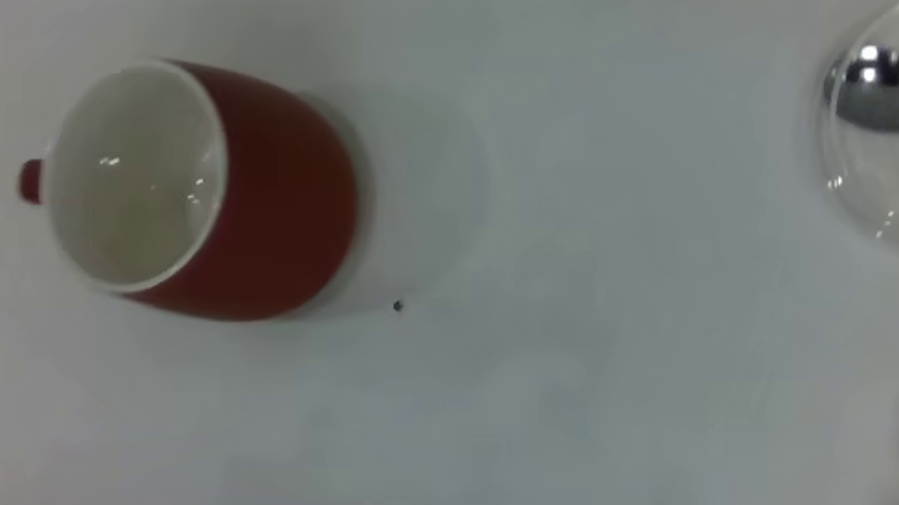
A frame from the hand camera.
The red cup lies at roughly 42 cm from the camera.
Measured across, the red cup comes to 11 cm.
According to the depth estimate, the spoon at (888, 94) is 37 cm from the camera.
